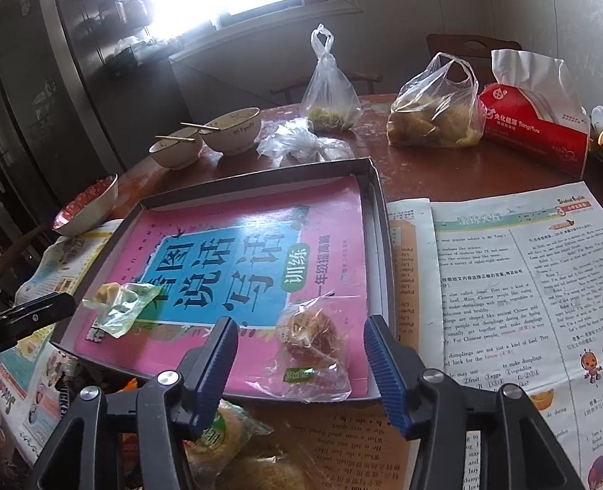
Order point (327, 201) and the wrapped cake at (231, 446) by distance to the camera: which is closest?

wrapped cake at (231, 446)

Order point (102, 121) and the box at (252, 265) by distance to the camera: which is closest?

box at (252, 265)

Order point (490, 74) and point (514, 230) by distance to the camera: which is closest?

point (514, 230)

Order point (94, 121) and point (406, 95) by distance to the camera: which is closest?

point (406, 95)

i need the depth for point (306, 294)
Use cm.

20.5

